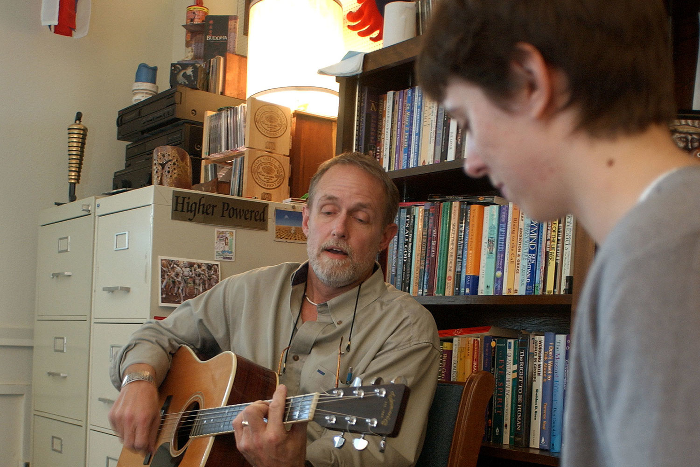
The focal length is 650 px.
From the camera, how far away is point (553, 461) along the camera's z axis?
1386mm

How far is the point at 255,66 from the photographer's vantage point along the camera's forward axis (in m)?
2.25

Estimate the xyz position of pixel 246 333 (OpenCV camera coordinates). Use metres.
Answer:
(-0.25, 0.24, 1.58)

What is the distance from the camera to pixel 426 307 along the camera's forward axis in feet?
6.25

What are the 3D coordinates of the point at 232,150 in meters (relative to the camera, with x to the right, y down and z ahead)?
(-0.43, -0.30, 2.35)

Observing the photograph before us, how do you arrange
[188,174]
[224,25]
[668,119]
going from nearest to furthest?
[668,119] < [188,174] < [224,25]

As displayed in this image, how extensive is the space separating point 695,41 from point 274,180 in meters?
1.36

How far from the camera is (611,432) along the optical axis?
422mm

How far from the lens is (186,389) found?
1.44m

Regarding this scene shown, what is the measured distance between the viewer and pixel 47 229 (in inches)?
103

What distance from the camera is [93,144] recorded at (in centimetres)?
312

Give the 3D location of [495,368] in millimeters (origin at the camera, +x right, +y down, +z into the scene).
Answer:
(359, 331, 1593)

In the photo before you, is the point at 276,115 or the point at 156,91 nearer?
the point at 276,115

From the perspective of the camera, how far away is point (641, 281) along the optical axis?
0.41 m

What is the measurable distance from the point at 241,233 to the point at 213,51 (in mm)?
1111

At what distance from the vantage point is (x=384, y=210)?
160 cm

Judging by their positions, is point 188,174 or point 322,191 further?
point 188,174

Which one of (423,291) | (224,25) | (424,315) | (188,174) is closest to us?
(424,315)

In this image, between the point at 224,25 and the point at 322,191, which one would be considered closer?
the point at 322,191

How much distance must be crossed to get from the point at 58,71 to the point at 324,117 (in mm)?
1417

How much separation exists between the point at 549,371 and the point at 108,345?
1.38 meters

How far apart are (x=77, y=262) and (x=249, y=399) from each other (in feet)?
4.39

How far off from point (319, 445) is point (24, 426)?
2.15 meters
